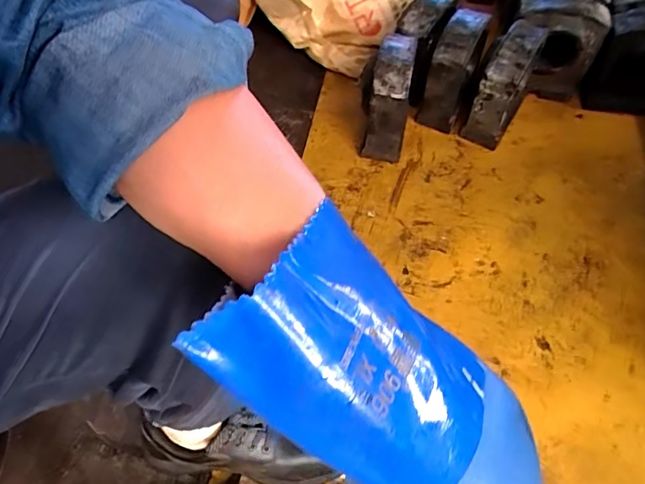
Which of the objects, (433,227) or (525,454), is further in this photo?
(433,227)

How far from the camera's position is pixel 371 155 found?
37.21 inches

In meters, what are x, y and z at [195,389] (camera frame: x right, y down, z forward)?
(-0.083, 0.096, 0.314)

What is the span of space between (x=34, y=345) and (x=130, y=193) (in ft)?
0.47

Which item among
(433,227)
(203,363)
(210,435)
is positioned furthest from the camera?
(433,227)

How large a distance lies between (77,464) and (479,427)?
0.63 meters

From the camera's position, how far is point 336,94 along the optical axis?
112.3 centimetres

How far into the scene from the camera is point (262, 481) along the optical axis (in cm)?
59.5

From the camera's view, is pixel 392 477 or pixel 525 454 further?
pixel 525 454

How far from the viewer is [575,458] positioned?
620 millimetres

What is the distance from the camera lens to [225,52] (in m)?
0.22

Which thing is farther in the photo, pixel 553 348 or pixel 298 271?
pixel 553 348

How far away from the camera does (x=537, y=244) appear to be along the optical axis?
0.78 metres

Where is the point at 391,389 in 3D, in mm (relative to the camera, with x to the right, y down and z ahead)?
(26, 54, 177)

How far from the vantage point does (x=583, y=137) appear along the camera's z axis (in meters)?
0.88

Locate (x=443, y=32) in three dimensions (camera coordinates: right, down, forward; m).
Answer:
(0.208, -0.360, 0.822)

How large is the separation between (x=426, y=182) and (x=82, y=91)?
2.442ft

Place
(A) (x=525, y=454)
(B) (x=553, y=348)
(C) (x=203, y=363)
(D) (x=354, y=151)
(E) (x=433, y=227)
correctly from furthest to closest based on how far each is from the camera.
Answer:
(D) (x=354, y=151) > (E) (x=433, y=227) > (B) (x=553, y=348) > (A) (x=525, y=454) > (C) (x=203, y=363)

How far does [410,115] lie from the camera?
1.01 metres

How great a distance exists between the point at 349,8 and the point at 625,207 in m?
0.73

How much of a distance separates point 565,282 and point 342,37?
0.78 meters

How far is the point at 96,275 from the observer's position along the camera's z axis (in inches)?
10.76

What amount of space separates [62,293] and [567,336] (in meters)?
0.67
